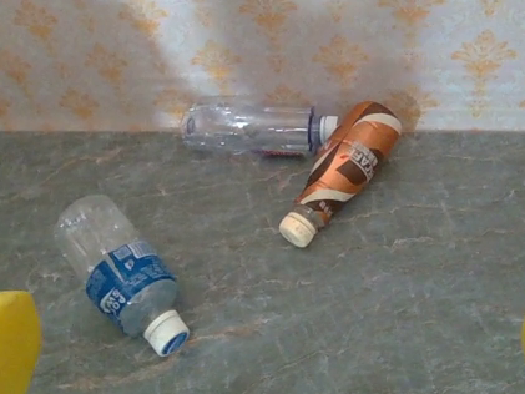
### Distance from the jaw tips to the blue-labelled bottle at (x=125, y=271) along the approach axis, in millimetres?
243 millimetres

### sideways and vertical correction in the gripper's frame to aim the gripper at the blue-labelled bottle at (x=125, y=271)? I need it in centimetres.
12.9 centimetres left and 20.9 centimetres down

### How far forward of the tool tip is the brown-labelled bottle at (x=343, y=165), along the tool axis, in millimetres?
338 millimetres

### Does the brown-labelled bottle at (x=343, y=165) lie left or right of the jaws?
right

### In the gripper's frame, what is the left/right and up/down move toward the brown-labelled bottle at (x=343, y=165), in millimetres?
61 millimetres right and 162 millimetres down

